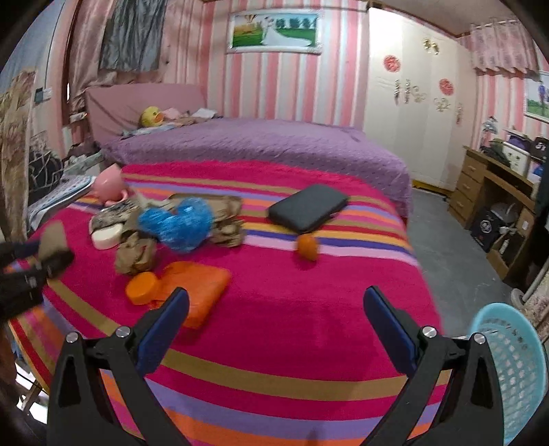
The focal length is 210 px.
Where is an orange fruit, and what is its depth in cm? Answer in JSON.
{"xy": [306, 247], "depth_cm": 25.4}
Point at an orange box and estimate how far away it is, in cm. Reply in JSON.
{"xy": [195, 292], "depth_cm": 17.8}
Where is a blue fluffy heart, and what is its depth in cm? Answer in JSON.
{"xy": [178, 223], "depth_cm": 22.9}
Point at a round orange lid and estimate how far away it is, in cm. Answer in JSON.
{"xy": [140, 288], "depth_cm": 17.9}
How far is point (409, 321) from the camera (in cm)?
7.1
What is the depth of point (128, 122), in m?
1.44
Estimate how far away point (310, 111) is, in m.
2.57
